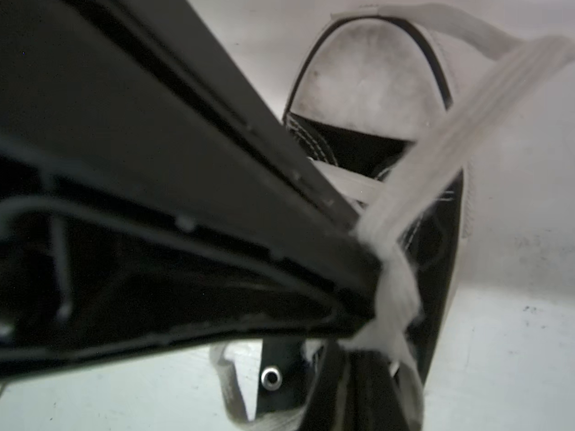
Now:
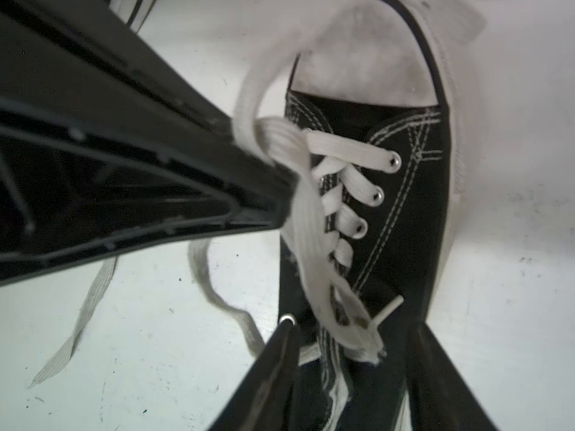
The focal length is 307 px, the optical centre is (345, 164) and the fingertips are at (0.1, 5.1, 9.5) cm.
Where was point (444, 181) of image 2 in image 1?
[454, 224]
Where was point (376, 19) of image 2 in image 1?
[391, 46]
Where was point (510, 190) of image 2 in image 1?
[516, 235]
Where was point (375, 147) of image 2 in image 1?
[383, 183]
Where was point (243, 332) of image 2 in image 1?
[222, 385]
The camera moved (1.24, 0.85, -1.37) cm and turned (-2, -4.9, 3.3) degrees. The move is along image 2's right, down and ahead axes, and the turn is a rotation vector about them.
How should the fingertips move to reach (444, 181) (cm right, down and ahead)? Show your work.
Same point in image 1: (454, 224)
Lens distortion: small
Without the rotation = (454, 224) rotated by (2, 4.9, -3.3) degrees = (487, 208)
Parallax in x = 487 - 444 = 43 px
Pixels from centre = 487 - 345 = 142 px
Depth = (focal length × move right - pixels from centre × move ahead) / parallax = (307 × 1.24 - 142 × (-1.37)) / 43 = (380.68 - (-194.54)) / 43 = 575.22 / 43 = 13.4 cm
Right of the camera = (x - centre x) × depth / focal length = (444 - 345) × 13.4 / 307 = 4.3 cm
Down from the camera = (y - centre y) × depth / focal length = (181 - 164) × 13.4 / 307 = 0.7 cm
Offset = (right, down, depth) - fingertips = (4.3, 0.7, 13.4) - (0.1, 5.1, 9.5) = (4.2, -4.4, 3.9) cm
Between the fingers? no
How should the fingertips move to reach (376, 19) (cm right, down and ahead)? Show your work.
Same point in image 1: (391, 46)
Lens distortion: small
Without the rotation = (391, 46) rotated by (2, 4.9, -3.3) degrees = (412, 28)
Parallax in x = 412 - 376 = 36 px
Pixels from centre = 412 - 345 = 67 px
Depth = (focal length × move right - pixels from centre × move ahead) / parallax = (307 × 1.24 - 67 × (-1.37)) / 36 = (380.68 - (-91.79)) / 36 = 472.47 / 36 = 13.1 cm
Right of the camera ≈ 1.3 cm
Down from the camera ≈ -5.8 cm
Offset = (right, down, depth) - fingertips = (1.3, -5.8, 13.1) - (0.1, 5.1, 9.5) = (1.2, -10.9, 3.6) cm
Between the fingers? no
